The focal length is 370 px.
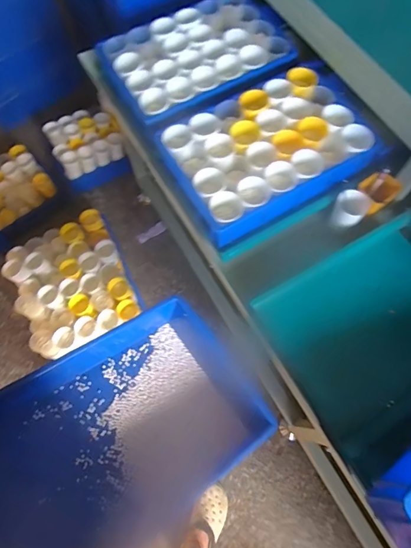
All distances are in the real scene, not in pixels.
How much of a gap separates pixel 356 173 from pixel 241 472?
93.0 cm

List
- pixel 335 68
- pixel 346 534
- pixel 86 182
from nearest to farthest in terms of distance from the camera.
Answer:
1. pixel 335 68
2. pixel 346 534
3. pixel 86 182

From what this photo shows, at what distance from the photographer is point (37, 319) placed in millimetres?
1080

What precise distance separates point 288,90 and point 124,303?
0.711m

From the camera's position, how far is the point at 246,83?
0.798 m

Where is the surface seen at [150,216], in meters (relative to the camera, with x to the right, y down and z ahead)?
(-0.216, -0.226, 1.439)

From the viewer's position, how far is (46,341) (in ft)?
3.438

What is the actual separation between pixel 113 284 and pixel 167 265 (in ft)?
1.130

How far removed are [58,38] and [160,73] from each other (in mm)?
954

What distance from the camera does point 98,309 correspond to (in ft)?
3.600

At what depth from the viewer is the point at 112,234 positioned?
1.229 meters

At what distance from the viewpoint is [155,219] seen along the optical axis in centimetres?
143.7

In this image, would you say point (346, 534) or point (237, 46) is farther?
point (346, 534)

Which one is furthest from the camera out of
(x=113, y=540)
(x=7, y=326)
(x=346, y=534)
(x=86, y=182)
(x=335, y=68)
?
(x=86, y=182)

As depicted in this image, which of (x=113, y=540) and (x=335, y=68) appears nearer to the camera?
(x=113, y=540)

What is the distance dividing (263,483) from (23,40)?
5.872ft

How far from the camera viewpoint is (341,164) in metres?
0.736

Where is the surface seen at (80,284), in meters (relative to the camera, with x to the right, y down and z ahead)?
(-0.375, 0.031, 1.096)

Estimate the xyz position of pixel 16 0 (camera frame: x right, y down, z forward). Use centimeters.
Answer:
(-67.3, -97.6, 131.0)

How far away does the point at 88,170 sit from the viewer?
1.430 meters

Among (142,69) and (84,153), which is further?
(84,153)

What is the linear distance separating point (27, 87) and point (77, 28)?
1.034ft

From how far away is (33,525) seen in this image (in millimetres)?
499
